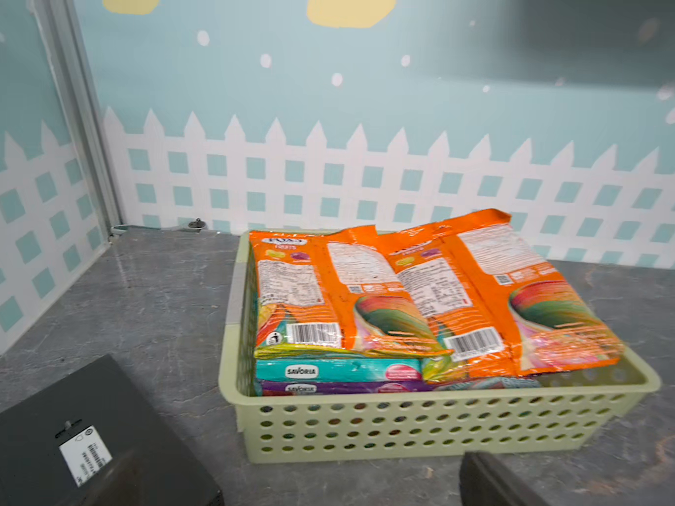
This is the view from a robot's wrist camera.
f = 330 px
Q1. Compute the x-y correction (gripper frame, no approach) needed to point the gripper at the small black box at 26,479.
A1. Left by 16.6 cm and down by 10.4 cm

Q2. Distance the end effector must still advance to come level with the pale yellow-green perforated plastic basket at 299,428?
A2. About 9.0 cm

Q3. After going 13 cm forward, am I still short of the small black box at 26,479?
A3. No

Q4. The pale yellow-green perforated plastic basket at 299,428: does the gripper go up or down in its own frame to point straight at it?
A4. Down

